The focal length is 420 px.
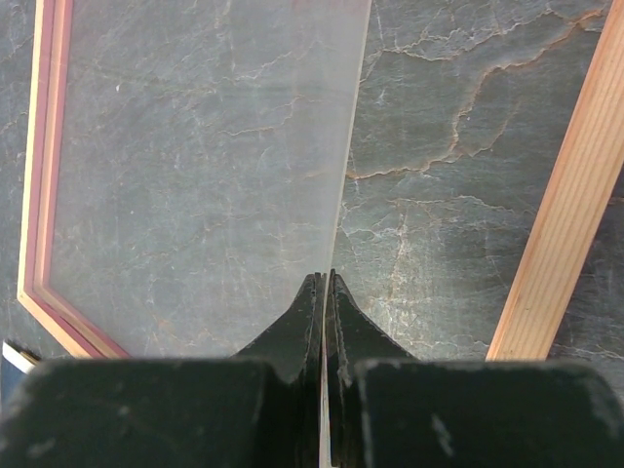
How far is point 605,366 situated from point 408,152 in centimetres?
11.4

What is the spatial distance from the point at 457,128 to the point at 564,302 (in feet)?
0.264

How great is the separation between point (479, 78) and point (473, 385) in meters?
0.166

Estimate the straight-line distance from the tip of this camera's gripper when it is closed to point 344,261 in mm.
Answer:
65

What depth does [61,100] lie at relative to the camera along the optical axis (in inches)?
15.07

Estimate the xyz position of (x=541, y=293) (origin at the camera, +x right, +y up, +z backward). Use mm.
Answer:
(85, -22, -151)

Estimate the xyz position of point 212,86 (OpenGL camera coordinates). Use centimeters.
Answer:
(-6.2, 9.2, -26.5)

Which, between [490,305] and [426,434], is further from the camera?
[490,305]

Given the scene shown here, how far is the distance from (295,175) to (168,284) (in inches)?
5.44

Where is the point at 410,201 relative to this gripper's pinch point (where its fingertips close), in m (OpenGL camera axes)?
(0.040, 0.032, -0.041)

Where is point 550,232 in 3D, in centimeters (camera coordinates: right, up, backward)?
(8.7, 0.1, -15.0)

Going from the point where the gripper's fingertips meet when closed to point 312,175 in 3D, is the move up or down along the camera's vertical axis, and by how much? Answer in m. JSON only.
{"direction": "up", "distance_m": 0.048}

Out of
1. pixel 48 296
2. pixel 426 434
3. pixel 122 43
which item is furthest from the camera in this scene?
pixel 48 296

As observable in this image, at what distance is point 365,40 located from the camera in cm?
19.9

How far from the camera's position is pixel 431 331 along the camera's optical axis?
7.37 inches

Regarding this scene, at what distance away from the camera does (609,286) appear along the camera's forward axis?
5.74 inches

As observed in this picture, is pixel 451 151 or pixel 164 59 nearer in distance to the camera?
pixel 451 151

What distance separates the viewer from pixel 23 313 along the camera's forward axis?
1.536 ft

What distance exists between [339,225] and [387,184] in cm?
3.3

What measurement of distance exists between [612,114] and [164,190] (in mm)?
262

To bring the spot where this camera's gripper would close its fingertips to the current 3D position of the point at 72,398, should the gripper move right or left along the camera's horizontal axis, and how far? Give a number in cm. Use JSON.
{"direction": "left", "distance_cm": 2.3}

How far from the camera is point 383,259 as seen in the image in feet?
0.656

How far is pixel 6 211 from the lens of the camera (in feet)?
1.580

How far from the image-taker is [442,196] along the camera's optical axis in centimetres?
18.1

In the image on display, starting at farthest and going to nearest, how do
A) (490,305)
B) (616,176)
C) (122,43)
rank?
1. (122,43)
2. (490,305)
3. (616,176)

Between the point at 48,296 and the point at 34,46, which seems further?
the point at 48,296

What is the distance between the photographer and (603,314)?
147 mm
